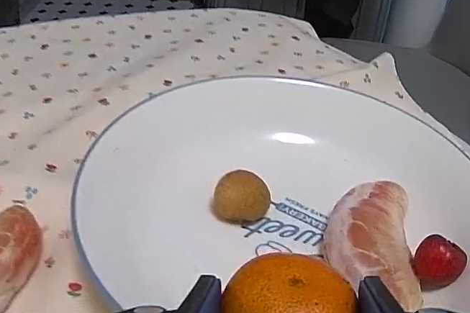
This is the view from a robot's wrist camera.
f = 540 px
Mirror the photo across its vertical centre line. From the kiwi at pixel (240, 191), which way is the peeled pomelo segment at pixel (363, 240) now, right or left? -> left
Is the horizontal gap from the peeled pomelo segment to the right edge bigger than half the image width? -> no
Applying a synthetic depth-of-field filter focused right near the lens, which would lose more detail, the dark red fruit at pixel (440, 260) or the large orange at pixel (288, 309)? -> the dark red fruit
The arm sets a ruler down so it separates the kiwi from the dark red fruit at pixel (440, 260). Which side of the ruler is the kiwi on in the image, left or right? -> left
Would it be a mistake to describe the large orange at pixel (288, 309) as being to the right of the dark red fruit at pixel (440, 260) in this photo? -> yes
